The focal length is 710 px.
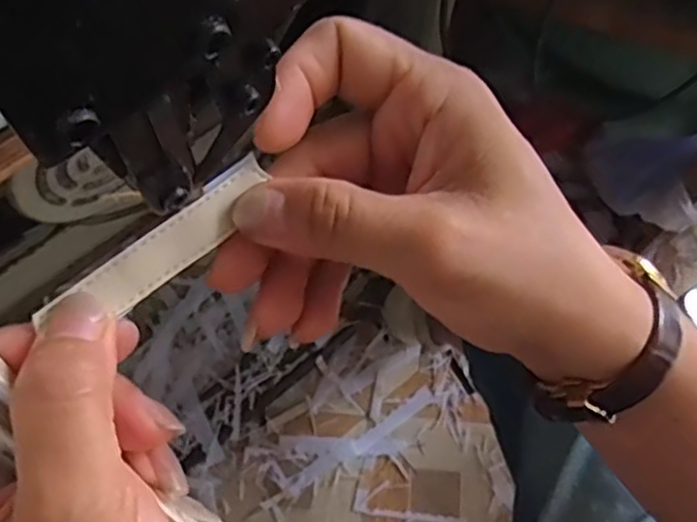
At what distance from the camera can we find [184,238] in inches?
7.50

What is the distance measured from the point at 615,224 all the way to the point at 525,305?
987 mm

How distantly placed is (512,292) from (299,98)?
7.8 centimetres

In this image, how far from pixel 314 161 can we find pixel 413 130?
0.030 metres

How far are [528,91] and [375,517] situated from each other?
64.3 centimetres

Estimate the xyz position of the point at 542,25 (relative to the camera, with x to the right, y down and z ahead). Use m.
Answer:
(0.247, -0.299, 0.896)

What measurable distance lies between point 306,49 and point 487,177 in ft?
0.201

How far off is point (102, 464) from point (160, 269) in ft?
0.174

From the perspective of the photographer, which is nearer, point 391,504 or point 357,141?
point 357,141

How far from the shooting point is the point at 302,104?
0.196m

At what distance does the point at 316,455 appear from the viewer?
3.302 feet

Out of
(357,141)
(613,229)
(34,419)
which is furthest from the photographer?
(613,229)

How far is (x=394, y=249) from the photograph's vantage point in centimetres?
18.2

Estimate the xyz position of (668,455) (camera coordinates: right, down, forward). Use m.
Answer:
(0.108, 0.066, 0.237)

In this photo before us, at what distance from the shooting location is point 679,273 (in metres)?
1.137

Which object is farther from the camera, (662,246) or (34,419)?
(662,246)

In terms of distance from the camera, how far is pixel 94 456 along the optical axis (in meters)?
0.160

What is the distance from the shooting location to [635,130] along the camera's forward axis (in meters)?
0.877

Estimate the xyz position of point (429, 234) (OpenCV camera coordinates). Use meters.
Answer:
(0.020, -0.007, 0.178)

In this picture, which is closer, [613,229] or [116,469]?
[116,469]

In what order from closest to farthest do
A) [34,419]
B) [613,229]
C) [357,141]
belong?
[34,419], [357,141], [613,229]

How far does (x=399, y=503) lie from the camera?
995 mm

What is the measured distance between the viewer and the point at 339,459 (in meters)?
1.006
